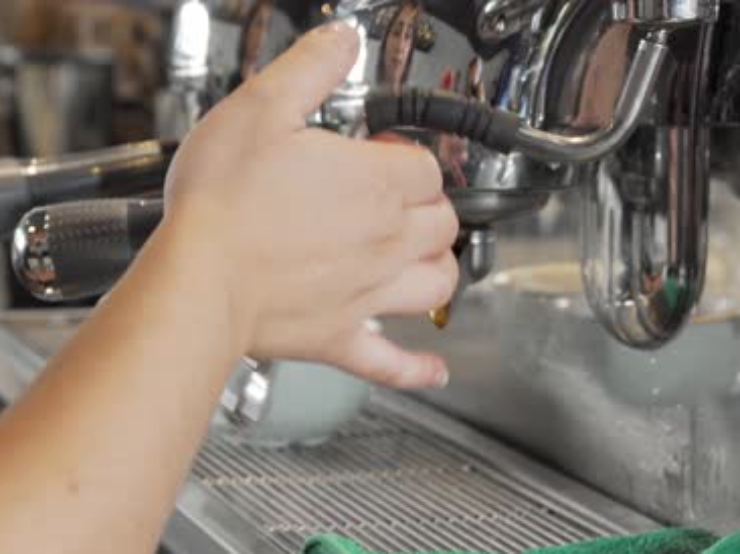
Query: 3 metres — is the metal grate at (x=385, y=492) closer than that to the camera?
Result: yep
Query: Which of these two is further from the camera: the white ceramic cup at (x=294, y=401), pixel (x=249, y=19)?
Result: the white ceramic cup at (x=294, y=401)
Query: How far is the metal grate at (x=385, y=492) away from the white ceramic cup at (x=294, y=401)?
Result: 0.11 metres
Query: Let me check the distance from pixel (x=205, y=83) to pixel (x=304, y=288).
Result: 0.39 metres
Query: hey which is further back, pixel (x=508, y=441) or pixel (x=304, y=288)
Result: pixel (x=508, y=441)
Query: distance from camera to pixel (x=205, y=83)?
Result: 1.34 metres
